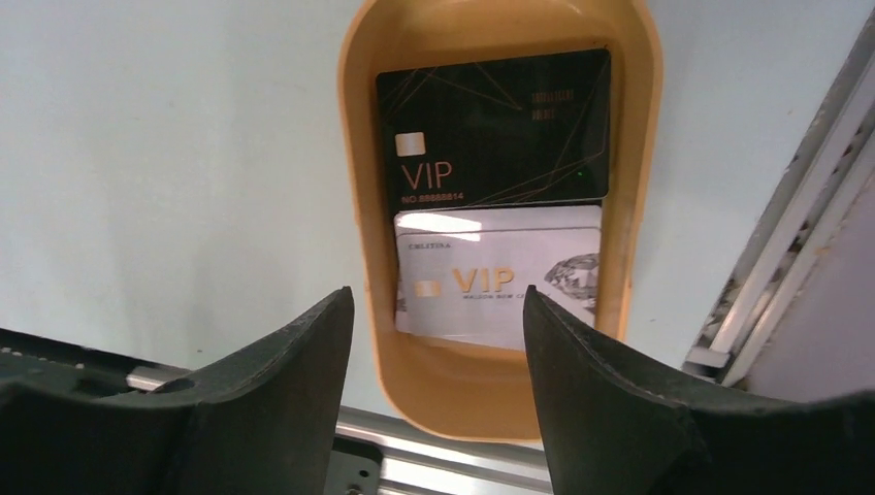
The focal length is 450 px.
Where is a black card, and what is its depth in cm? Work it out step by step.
Location: (496, 124)
Edge pixels: (383, 146), (609, 123)
Size in the image = √((609 − 383)² + (146 − 123)²) = 227 px
Physical size ≈ 8.5 cm
Depth = focal length × physical size / size in the image = 450 × 8.5 / 227 = 16.9 cm
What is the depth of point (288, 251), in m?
0.22
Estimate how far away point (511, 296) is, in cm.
20.1
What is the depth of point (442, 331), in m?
0.21
